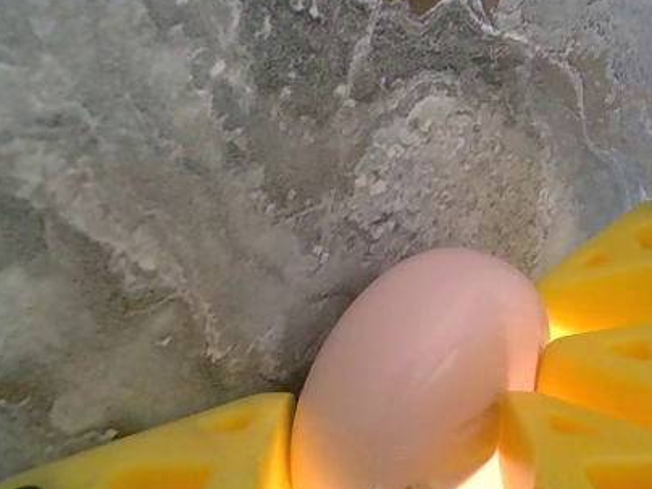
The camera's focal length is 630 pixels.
From this vantage point, how far off is the case seen at [413, 405] in cm? Tell me briefly.
Answer: The case seen at [413, 405] is at a depth of 7.8 centimeters.
What is the distance between the camera and point [117, 13] in cm? Tell me briefly.
Answer: Along the camera's viewing axis, point [117, 13] is 6.3 centimeters out.
Could you estimate how far point [593, 284] is from the camera in cm? Tell me briefly.
Answer: Point [593, 284] has a depth from the camera of 10.9 centimeters.
Which is closer to where the photo was taken from, point [333, 147] or point [115, 63]? Tell me briefly.
Answer: Comparing point [333, 147] and point [115, 63], the smaller distance from the camera belongs to point [115, 63].
distance camera point [94, 117]
In cm, please. Tell me briefly.
Answer: Point [94, 117] is at a depth of 6.5 centimeters.
What is the depth value of point [317, 367] in cm? Tell me briefly.
Answer: Point [317, 367] sits 8.5 centimeters from the camera.
How far does the camera sit from point [5, 410] in cm? Tell me briefly.
Answer: Seen from the camera, point [5, 410] lies at a depth of 7.2 centimeters.
How far is it from point [117, 13] over to the case seen at [413, 405] in cm? Tell me briefly.
Answer: The straight-line distance between point [117, 13] and the case seen at [413, 405] is 5.5 centimeters.
